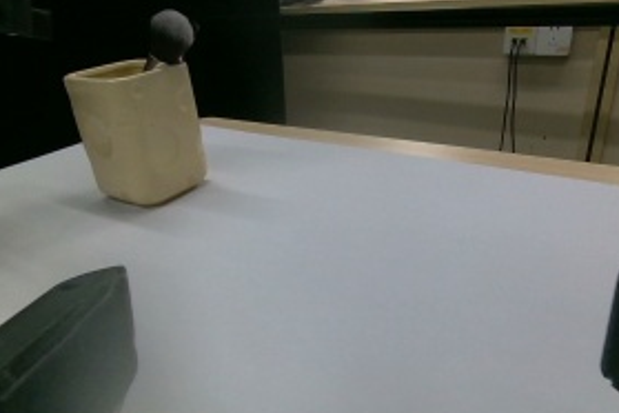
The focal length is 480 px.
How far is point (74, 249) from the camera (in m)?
0.360
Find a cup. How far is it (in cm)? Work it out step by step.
Location: (132, 103)
Edge pixels: (85, 146), (197, 118)
Size in the image = √((197 - 85)² + (146 - 118)²) = 115 px
Physical size ≈ 9.6 cm
Distance from the camera = focal length × physical size / size in the image = 480 × 9.6 / 115 = 40.1 cm
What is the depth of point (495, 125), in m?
1.459
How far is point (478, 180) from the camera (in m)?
0.408
